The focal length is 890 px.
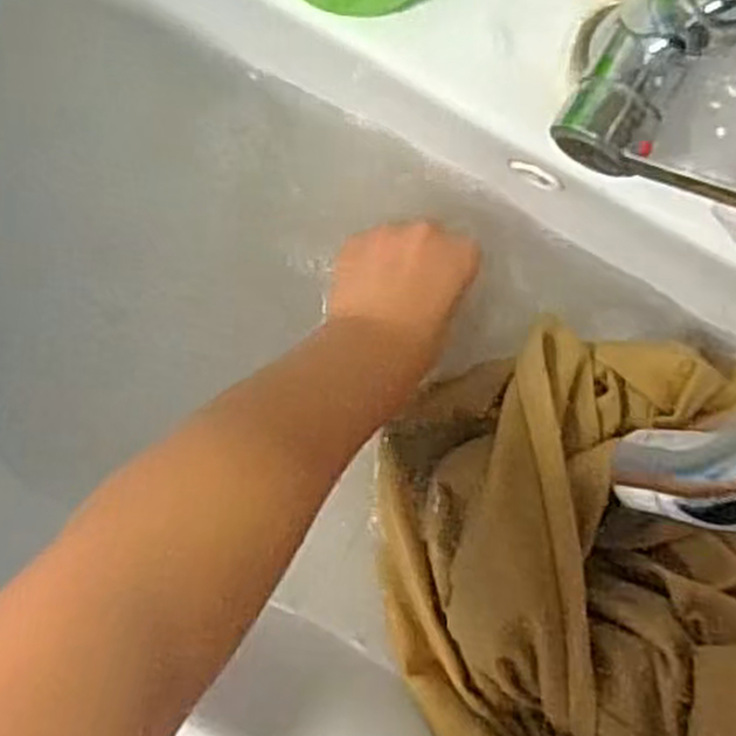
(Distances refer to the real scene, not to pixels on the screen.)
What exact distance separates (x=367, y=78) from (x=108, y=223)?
6.33 inches

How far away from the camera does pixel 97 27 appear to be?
43.1 cm

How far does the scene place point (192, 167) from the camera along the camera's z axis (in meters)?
0.47

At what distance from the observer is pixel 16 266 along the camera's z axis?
1.476ft

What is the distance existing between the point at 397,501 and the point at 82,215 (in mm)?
230

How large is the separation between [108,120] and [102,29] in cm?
4.8

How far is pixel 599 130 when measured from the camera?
36.9 centimetres

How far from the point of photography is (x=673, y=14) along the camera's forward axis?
0.33 metres

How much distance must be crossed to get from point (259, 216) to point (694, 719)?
309 millimetres

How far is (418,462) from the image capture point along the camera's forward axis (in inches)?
19.96

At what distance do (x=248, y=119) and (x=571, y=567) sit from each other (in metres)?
0.28

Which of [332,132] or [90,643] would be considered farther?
[332,132]

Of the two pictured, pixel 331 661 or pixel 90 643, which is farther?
pixel 331 661

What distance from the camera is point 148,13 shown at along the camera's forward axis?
17.14 inches

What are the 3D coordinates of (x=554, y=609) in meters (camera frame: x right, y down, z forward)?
(0.085, 0.109, 0.454)

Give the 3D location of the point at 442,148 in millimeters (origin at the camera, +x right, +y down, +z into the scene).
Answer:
(40, -122, 481)

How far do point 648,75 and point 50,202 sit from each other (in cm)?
30.0

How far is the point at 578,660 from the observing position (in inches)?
17.82

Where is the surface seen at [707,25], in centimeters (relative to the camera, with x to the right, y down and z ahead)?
(12.7, -13.0, 33.2)

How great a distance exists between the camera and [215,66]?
17.88 inches

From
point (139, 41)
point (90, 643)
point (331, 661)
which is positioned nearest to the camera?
point (90, 643)

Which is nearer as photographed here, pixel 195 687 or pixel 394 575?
pixel 195 687

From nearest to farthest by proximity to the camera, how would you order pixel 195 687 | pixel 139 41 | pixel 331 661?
pixel 195 687 < pixel 139 41 < pixel 331 661
